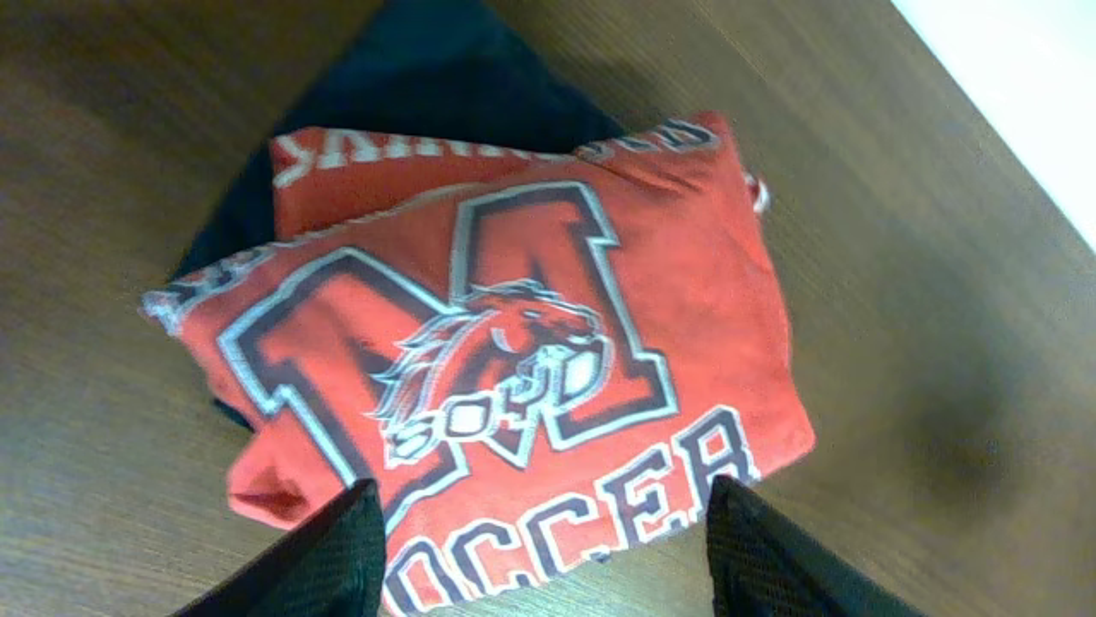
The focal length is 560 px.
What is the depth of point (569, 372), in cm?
21.2
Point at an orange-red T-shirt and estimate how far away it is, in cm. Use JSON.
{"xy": [500, 348], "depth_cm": 20.5}
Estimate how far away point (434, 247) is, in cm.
20.8
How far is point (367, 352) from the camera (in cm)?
19.6
